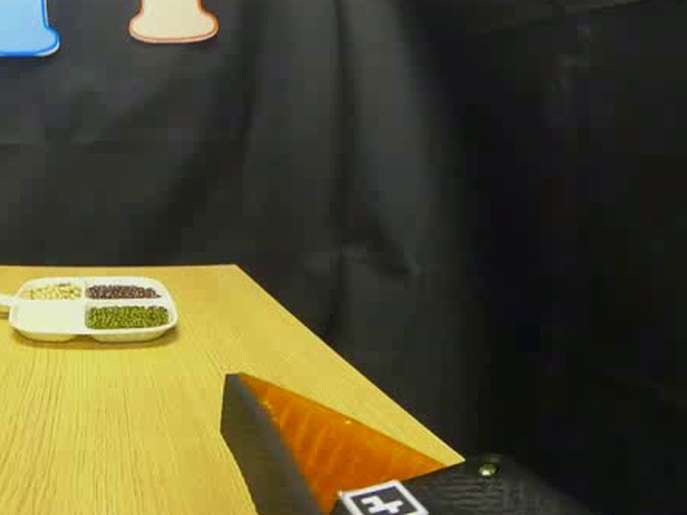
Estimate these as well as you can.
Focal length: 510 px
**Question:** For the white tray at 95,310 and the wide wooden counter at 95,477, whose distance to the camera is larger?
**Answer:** white tray

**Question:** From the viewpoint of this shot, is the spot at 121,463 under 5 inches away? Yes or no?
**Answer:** no

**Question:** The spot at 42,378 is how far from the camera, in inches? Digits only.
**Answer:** 11.9

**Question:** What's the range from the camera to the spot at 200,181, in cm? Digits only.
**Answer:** 84.2

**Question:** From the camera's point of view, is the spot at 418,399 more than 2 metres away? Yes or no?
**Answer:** no

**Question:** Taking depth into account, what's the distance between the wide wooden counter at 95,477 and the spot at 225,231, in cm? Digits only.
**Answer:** 70.5

